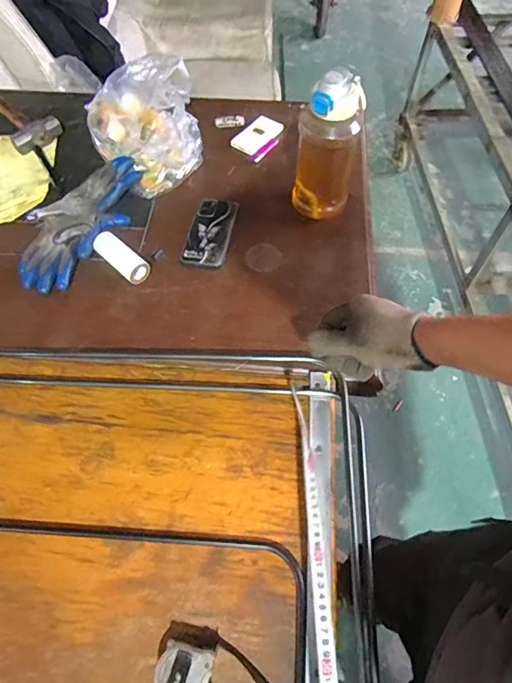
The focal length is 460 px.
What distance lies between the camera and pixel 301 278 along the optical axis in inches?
31.17

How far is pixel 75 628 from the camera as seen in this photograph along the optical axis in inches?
20.70

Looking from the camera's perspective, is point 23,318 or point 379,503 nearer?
point 23,318

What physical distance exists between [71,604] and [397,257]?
1.605 metres

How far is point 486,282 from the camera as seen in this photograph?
5.054ft

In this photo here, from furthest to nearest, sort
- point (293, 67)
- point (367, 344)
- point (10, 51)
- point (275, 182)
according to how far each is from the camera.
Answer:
point (293, 67)
point (10, 51)
point (275, 182)
point (367, 344)

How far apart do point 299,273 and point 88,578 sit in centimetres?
54.2

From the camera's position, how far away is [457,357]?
46.9 centimetres

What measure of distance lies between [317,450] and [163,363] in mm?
261

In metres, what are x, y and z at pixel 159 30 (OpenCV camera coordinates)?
(-0.364, -1.170, 1.741)

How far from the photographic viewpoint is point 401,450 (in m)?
1.394

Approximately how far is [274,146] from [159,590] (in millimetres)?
815

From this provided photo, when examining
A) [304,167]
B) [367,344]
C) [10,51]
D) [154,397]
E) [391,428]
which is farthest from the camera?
[391,428]

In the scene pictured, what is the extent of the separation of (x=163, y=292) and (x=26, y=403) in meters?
0.263

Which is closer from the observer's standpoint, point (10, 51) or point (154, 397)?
point (154, 397)

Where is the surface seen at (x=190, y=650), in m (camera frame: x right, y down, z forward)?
(-0.070, 0.331, 0.497)

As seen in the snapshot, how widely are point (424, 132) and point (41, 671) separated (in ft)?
6.956

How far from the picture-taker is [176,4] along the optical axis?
176.1cm

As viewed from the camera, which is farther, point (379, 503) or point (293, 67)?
point (293, 67)

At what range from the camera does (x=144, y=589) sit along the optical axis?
544 mm

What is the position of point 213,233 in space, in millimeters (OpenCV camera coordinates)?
(-75, -192, 824)

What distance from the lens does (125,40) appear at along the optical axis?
169.3 cm

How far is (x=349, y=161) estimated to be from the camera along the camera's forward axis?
2.427 ft
